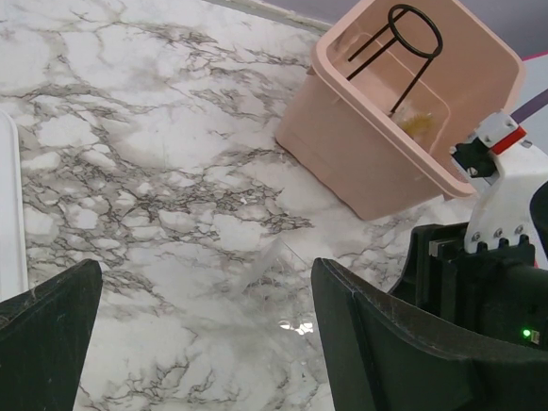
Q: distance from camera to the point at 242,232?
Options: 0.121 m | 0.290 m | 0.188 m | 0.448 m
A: 0.448 m
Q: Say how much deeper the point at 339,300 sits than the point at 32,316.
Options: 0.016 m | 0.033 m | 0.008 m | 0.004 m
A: 0.033 m
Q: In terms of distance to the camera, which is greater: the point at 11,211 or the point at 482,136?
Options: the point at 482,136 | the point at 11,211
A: the point at 11,211
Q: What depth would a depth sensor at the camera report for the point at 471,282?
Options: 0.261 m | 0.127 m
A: 0.261 m
